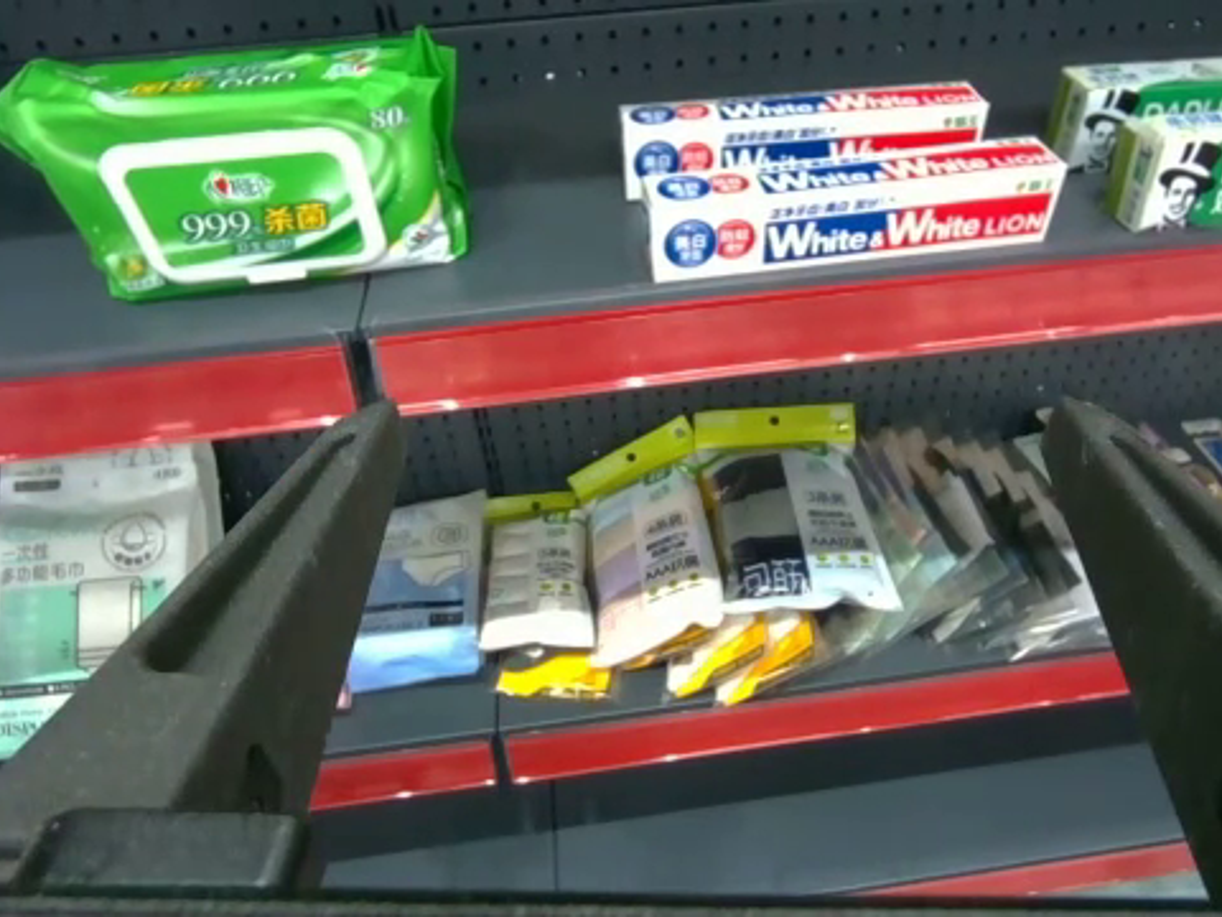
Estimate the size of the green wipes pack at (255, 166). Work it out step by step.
Actual size ≈ 18.3 cm
Opposite edges: (49, 183), (450, 151)
Size in the image = √((450 − 49)² + (183 − 151)²) = 402 px
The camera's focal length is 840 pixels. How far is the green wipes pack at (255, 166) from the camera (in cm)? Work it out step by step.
Depth = focal length × actual size / size in the image = 840 × 18.3 / 402 = 38.2 cm
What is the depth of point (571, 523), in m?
0.808
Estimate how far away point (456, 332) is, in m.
0.414
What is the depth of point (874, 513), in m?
0.754
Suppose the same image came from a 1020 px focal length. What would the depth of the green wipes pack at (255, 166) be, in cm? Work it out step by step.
Depth = focal length × actual size / size in the image = 1020 × 18.3 / 402 = 46.4 cm
